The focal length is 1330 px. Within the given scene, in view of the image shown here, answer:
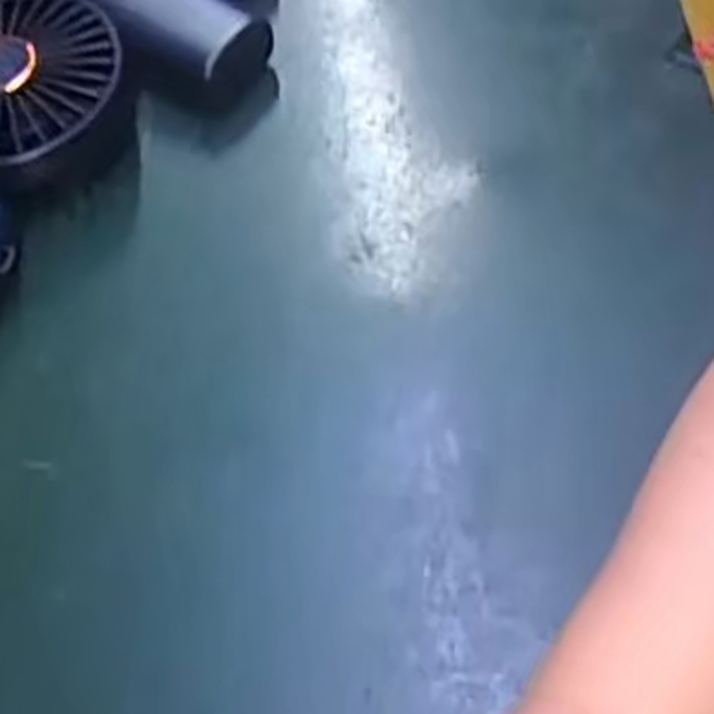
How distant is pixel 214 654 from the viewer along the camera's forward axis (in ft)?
1.340

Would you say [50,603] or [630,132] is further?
[630,132]

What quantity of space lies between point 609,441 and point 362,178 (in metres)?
0.150

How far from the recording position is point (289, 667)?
1.322 ft

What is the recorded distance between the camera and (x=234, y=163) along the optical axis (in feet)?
1.709

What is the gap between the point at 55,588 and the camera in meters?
0.425

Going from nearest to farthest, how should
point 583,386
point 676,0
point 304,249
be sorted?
point 583,386 → point 304,249 → point 676,0

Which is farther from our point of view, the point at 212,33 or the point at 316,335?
the point at 212,33

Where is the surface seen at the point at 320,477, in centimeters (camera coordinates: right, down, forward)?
(-1.1, 3.8, 43.7)

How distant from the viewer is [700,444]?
354 millimetres

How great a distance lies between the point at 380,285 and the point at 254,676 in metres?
0.143

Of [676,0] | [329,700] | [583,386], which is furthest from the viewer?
[676,0]

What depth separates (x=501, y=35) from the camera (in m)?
0.543

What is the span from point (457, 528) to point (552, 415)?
0.161 ft

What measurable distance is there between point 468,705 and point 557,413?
0.097 meters

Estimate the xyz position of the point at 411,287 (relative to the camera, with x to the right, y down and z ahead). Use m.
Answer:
(0.020, -0.025, 0.474)

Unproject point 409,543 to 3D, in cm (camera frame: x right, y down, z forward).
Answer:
(1.7, 5.6, 41.8)

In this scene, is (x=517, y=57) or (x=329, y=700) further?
(x=517, y=57)

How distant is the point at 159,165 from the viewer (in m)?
0.519

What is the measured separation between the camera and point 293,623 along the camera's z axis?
1.346ft

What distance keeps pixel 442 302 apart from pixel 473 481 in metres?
0.072

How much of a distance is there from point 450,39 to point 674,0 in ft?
0.322

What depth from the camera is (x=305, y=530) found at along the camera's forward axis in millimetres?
426
